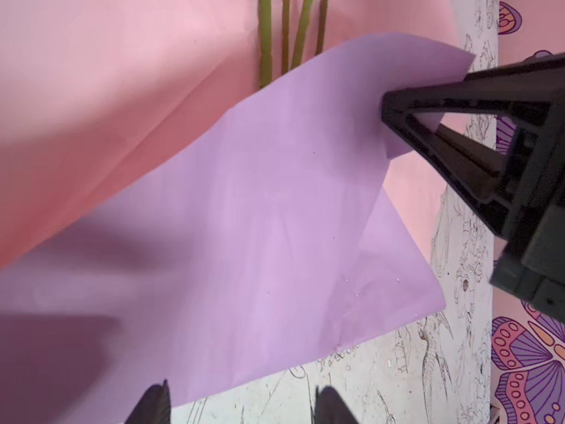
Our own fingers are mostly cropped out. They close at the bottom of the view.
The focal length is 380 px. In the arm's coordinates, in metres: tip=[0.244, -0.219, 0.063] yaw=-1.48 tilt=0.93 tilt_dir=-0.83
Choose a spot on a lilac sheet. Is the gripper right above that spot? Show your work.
Lilac sheet: pixel (152, 272)
Spot straight below the gripper: (121, 354)
Gap right in the picture ≈ 0.010 m
Gap up in the picture ≈ 0.025 m
Picture right, in the arm's axes = (cos(yaw), sin(yaw)) = (cos(-1.48), sin(-1.48)) = (0.091, -0.996)
Picture up, in the arm's axes = (-sin(yaw), cos(yaw)) = (0.996, 0.091)
Move = gap right × picture right + gap up × picture up = 0.010 × (0.091, -0.996) + 0.025 × (0.996, 0.091) = (0.026, -0.008) m
Target = tip + move = (0.244, -0.219) + (0.026, -0.008) = (0.270, -0.227) m
Distance to move = √(0.026² + (-0.008)²) = 0.027 m
Lined up (within 0.02 m)? 0.027 ≥ 0.02, so no
